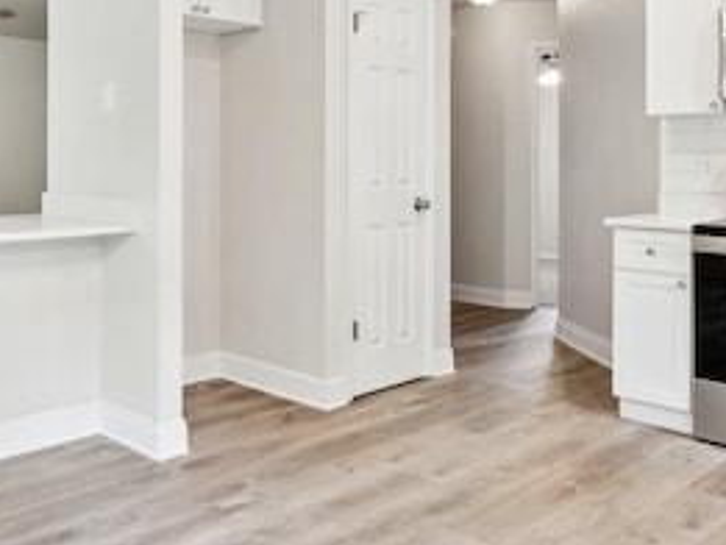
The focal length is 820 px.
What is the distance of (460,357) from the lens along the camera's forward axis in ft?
17.3

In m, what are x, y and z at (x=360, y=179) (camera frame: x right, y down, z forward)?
(-0.03, -0.47, 4.15)

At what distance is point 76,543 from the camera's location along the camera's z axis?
2.52 metres

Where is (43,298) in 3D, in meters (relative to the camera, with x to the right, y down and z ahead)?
(-1.32, 0.12, 3.25)

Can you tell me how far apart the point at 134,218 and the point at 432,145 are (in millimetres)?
1936

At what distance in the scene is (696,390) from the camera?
397 cm

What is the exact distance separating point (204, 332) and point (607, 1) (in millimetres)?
3039

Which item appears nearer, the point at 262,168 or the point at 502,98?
the point at 262,168

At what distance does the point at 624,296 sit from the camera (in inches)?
162

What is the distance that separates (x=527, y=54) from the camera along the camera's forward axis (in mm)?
6882

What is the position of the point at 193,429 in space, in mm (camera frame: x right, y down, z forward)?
(-747, 679, 3614)

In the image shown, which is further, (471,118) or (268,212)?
(471,118)

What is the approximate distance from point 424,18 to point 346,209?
3.98ft

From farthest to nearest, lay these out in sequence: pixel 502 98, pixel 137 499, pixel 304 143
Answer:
pixel 502 98 → pixel 304 143 → pixel 137 499

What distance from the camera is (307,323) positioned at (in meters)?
4.09

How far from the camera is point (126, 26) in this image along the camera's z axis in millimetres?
3186

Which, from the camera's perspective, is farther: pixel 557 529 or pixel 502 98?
pixel 502 98

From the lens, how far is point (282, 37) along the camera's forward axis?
13.2ft

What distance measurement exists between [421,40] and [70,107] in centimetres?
196

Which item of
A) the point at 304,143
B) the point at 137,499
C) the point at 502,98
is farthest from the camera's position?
the point at 502,98

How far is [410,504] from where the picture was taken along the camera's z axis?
3.07m

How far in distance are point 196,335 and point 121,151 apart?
1.35 m

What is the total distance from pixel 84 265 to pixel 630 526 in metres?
2.17
